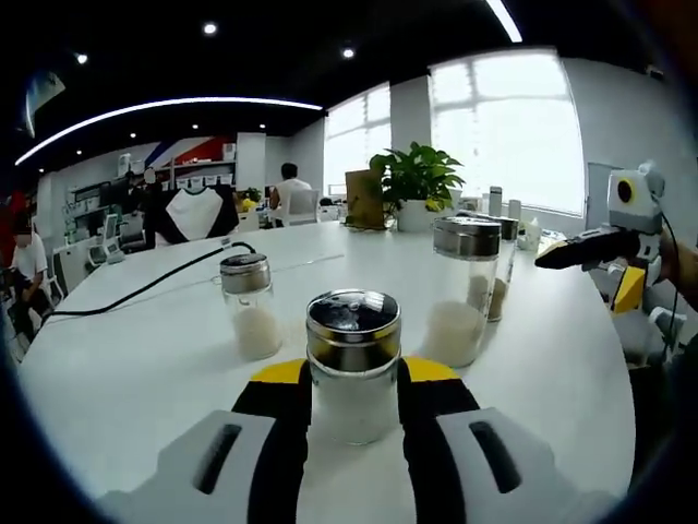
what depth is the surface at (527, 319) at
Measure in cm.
~22.8 centimeters
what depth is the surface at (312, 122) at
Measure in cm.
~410.7 centimeters
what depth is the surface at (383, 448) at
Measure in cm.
~10.1 centimeters
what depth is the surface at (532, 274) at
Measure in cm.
~39.1 centimeters
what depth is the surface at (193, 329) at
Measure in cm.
~21.1 centimeters
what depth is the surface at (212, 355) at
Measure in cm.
~17.5 centimeters
